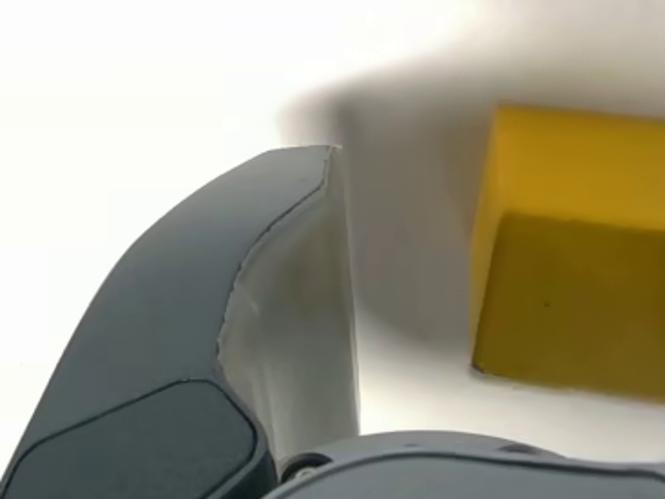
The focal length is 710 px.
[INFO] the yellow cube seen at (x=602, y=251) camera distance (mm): 104
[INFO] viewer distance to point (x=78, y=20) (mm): 147
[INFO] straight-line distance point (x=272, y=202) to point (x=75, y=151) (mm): 88
